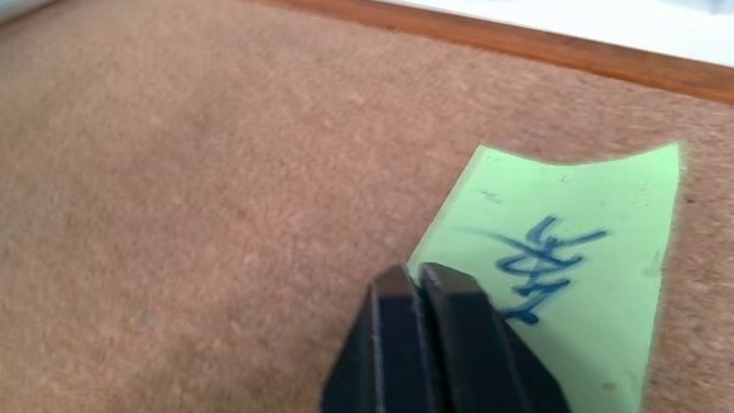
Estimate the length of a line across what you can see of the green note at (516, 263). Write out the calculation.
True span ≈ 5.0 cm
Endpoints: (417, 247), (661, 288)
Span in the image = √((661 - 417)² + (288 - 247)²) = 247 px
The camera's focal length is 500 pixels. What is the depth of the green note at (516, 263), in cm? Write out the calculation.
Distance from the camera = focal length · true span / span in the image = 500 · 5.0 / 247 = 10.1 cm
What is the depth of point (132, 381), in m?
0.10
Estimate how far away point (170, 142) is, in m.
0.15
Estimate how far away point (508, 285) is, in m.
0.10
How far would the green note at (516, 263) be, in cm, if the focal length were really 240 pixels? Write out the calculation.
Distance from the camera = focal length · true span / span in the image = 240 · 5.0 / 247 = 4.9 cm
